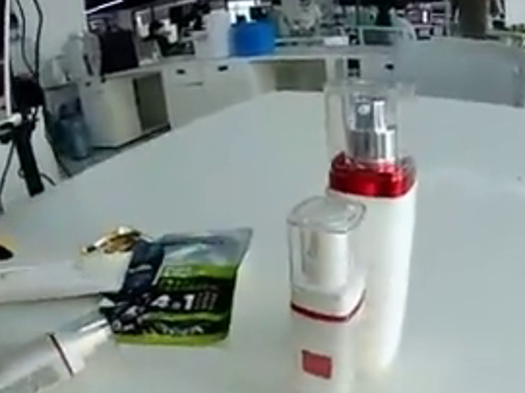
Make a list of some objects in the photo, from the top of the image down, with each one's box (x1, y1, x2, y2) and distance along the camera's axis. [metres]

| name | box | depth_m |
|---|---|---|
| blue plastic bin | [231, 21, 275, 56] | 2.702 |
| white red spray bottle | [325, 79, 417, 374] | 0.171 |
| black green snack pouch | [103, 228, 252, 347] | 0.329 |

